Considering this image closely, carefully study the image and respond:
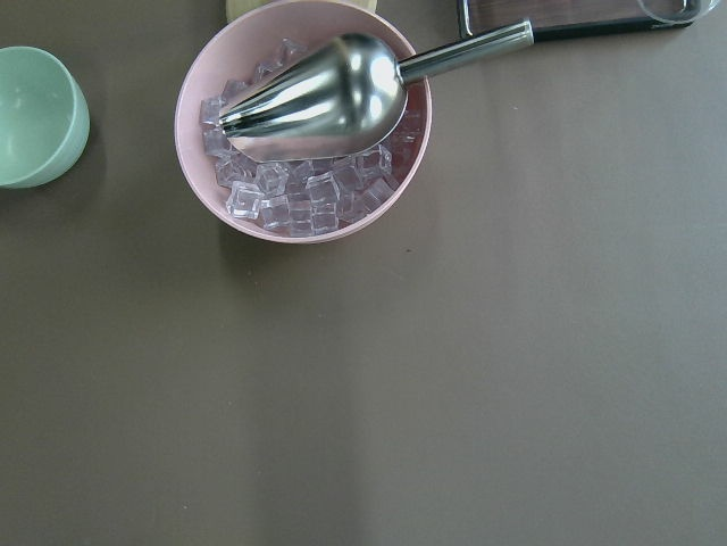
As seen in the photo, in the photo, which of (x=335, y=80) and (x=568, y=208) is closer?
(x=335, y=80)

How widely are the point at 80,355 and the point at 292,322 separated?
20.2cm

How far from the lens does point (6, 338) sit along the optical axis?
496 mm

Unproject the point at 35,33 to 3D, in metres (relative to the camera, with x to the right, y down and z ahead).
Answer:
(-0.346, -0.249, 0.548)

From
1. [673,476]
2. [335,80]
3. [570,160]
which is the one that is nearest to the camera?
[335,80]

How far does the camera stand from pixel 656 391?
1.400 ft

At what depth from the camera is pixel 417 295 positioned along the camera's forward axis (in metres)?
0.460

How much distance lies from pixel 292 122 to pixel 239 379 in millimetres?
227

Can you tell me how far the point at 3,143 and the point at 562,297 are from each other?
1.794ft

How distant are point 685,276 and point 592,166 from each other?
0.396ft

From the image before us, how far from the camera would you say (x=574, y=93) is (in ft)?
1.556

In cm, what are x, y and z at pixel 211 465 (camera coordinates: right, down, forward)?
(-13.3, 16.9, 45.6)

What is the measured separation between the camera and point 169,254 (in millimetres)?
492

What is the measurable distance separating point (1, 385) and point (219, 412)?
214 millimetres

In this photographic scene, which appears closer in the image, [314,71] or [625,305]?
[314,71]

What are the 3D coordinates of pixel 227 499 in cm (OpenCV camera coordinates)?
(-11.7, 19.6, 45.0)

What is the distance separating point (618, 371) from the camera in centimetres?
43.2

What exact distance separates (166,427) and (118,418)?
46 millimetres

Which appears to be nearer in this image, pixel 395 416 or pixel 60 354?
pixel 395 416

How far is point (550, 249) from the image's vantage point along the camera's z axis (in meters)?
0.454

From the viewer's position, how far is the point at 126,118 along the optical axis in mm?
520

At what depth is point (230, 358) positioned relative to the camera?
1.541 ft

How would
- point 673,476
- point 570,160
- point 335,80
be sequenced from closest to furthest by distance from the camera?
point 335,80
point 673,476
point 570,160
